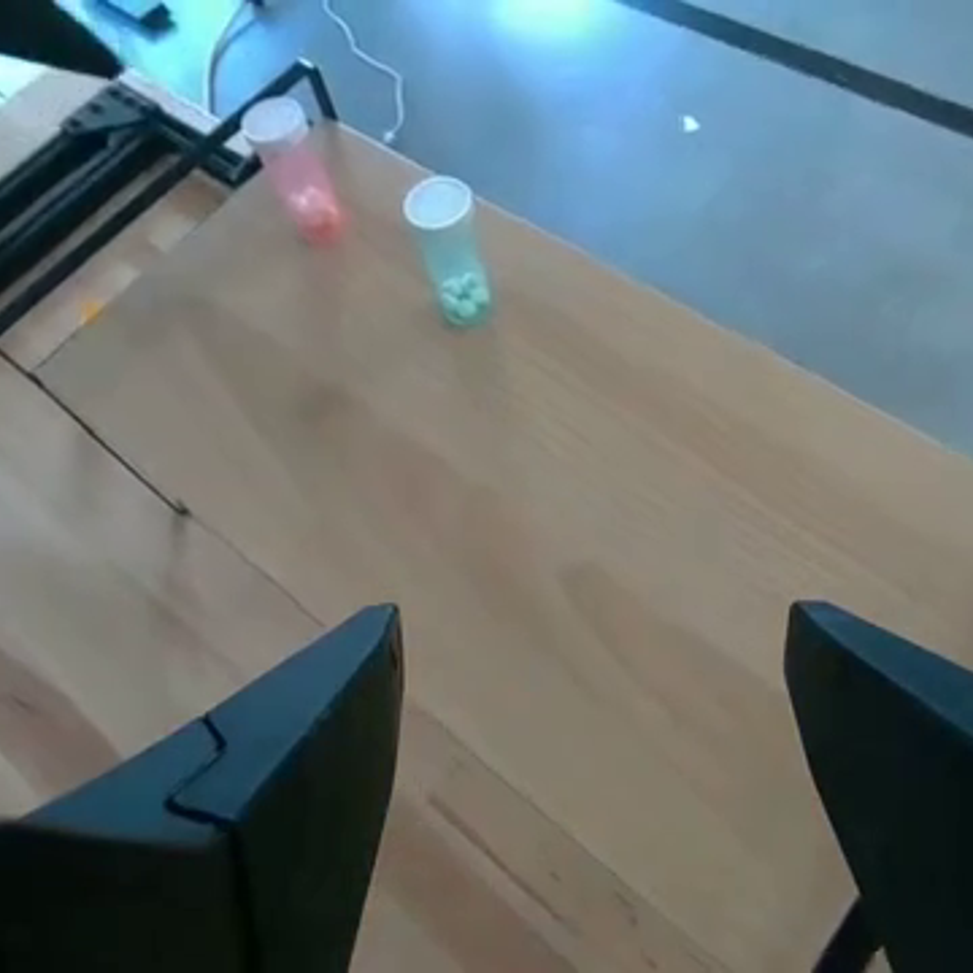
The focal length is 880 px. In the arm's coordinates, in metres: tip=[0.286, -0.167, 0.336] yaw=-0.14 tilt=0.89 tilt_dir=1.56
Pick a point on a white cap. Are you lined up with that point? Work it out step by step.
White cap: pixel (439, 201)
Going straight down, the gripper lands at: (661, 851)
Offset right in the picture ~ -0.064 m
Offset up in the picture ~ 0.223 m
Picture right, in the arm's axes = (cos(yaw), sin(yaw)) = (cos(-0.14), sin(-0.14)) = (0.990, -0.140)
Picture up, in the arm's axes = (-sin(yaw), cos(yaw)) = (0.140, 0.990)
Move = offset right * picture right + offset up * picture up = -0.064 * (0.990, -0.140) + 0.223 * (0.140, 0.990) = (-0.032, 0.230) m
Target = tip + move = (0.286, -0.167) + (-0.032, 0.230) = (0.254, 0.063) m
Length of the move = sqrt((-0.032)**2 + 0.230**2) = 0.232 m
Lined up (within 0.02 m)? 0.232 >= 0.02, so no
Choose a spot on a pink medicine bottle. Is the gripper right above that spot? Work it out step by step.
Pink medicine bottle: pixel (277, 125)
Going straight down, the gripper lands at: (661, 851)
Offset right in the picture ~ -0.156 m
Offset up in the picture ~ 0.320 m
Picture right, in the arm's axes = (cos(yaw), sin(yaw)) = (cos(-0.14), sin(-0.14)) = (0.990, -0.140)
Picture up, in the arm's axes = (-sin(yaw), cos(yaw)) = (0.140, 0.990)
Move = offset right * picture right + offset up * picture up = -0.156 * (0.990, -0.140) + 0.320 * (0.140, 0.990) = (-0.110, 0.339) m
Target = tip + move = (0.286, -0.167) + (-0.110, 0.339) = (0.176, 0.172) m
Length of the move = sqrt((-0.110)**2 + 0.339**2) = 0.356 m
Lined up (within 0.02 m)? 0.356 >= 0.02, so no
